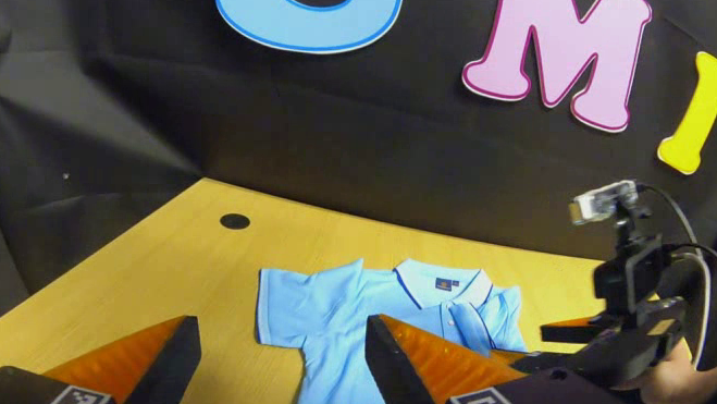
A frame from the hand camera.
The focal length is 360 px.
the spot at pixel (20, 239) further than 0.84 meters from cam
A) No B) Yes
A
